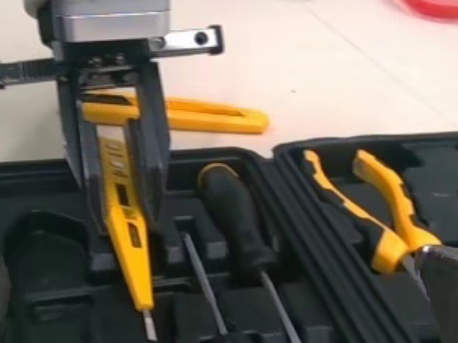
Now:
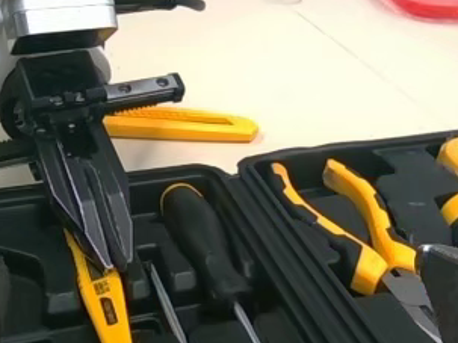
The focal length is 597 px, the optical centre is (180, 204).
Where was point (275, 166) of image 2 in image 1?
[308, 153]
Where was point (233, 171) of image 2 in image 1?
[268, 155]
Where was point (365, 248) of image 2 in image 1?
[387, 231]
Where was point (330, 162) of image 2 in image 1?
[360, 152]
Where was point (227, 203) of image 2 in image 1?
[260, 183]
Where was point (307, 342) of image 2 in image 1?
[326, 309]
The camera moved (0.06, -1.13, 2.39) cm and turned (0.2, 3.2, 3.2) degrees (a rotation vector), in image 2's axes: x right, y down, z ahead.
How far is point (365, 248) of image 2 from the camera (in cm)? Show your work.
Match in image 1: (387, 231)
Lens distortion: small
With the camera's turn undone = (387, 231) rotated by (-0.2, -3.2, -3.2) degrees = (352, 222)
Parallax in y = 222 - 248 = -26 px
Pixels from centre = 222 - 204 = 18 px
Depth = (focal length · move down - pixels from centre · move ahead) / parallax = (597 · (-1.13) - 18 · 2.39) / (-26) = (-674.61 - 43.02) / (-26) = -717.63 / (-26) = 27.6 cm
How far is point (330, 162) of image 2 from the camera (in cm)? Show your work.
Match in image 1: (360, 152)
Lens distortion: small
With the camera's turn undone = (360, 152) rotated by (-0.2, -3.2, -3.2) degrees = (321, 146)
Parallax in y = 146 - 162 = -16 px
Pixels from centre = 146 - 204 = -58 px
Depth = (focal length · move down - pixels from centre · move ahead) / parallax = (597 · (-1.13) - (-58) · 2.39) / (-16) = (-674.61 - (-138.62)) / (-16) = -535.99 / (-16) = 33.5 cm
